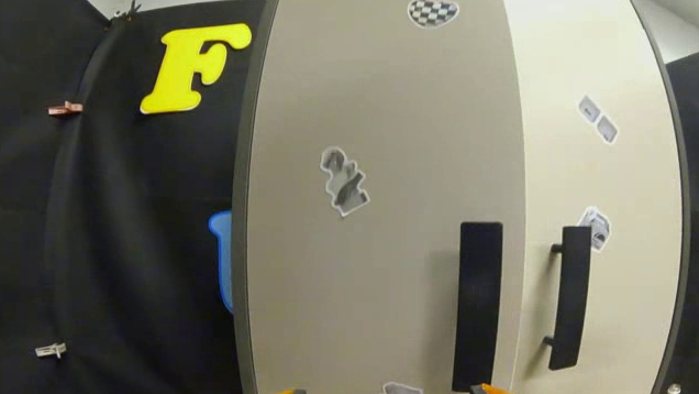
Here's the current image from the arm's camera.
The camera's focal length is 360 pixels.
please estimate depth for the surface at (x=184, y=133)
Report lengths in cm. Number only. 86.8
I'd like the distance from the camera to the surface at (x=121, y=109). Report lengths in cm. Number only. 83.7
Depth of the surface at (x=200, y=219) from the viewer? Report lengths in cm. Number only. 85.4
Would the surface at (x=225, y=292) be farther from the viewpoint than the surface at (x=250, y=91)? yes
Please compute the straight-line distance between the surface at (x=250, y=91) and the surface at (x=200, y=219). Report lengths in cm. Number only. 60.2
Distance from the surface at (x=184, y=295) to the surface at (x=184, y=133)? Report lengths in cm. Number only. 48.3
